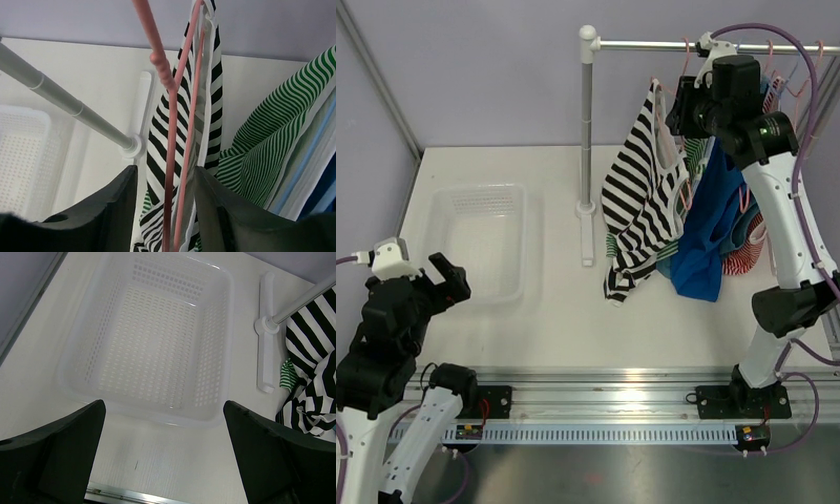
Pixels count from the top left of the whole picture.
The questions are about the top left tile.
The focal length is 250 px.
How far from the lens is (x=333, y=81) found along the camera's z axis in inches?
8.55

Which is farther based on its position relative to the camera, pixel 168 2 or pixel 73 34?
pixel 73 34

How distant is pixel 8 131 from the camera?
64.9 cm

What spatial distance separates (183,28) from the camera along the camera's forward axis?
1.828ft

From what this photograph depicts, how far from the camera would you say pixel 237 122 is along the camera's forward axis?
1.789 feet

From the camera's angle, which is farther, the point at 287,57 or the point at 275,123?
the point at 287,57

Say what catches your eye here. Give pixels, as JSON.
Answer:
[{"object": "green-and-white striped garment", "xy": [267, 135]}, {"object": "pink wire hanger", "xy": [174, 110]}]

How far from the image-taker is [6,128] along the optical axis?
0.640 meters

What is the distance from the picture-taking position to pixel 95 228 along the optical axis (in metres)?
0.063

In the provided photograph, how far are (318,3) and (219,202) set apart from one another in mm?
459

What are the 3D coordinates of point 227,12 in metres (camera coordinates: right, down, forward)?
(0.113, -0.214, 0.479)

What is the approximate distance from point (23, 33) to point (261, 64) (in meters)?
0.668

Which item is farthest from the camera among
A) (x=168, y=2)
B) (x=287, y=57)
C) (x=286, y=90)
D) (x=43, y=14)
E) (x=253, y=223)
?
(x=43, y=14)

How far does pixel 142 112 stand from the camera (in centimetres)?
57.8

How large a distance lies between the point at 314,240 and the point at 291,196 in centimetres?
18.8

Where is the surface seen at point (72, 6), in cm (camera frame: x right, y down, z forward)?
(-21.3, -26.7, 56.4)

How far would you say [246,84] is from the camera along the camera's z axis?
568 millimetres

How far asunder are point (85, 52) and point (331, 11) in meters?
0.570
